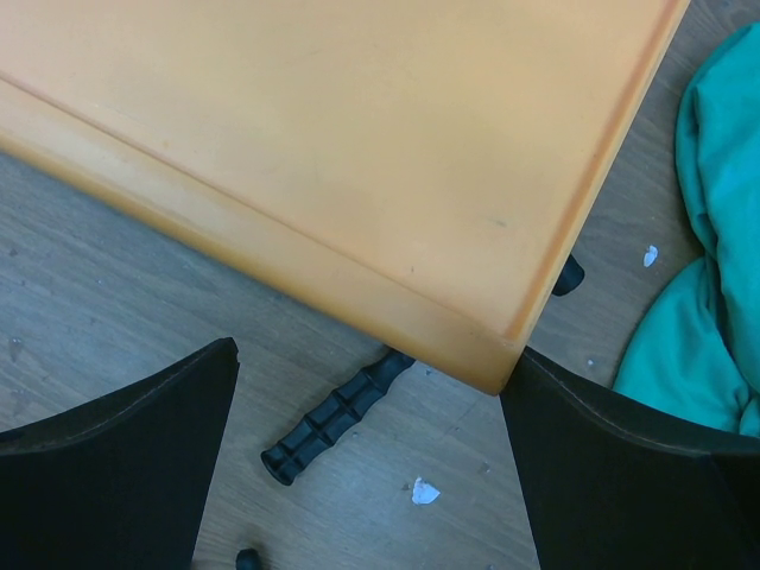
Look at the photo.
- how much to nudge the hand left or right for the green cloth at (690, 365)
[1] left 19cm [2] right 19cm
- [2]
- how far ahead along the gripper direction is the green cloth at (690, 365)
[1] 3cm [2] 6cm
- [2]
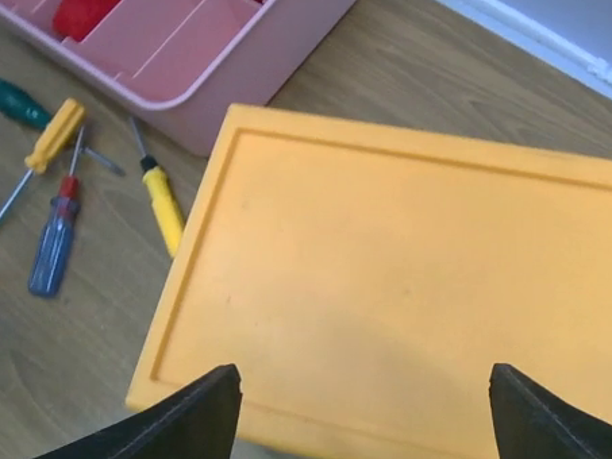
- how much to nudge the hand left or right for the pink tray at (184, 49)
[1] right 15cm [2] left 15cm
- [2]
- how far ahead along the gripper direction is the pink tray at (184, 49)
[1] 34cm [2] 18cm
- [1]
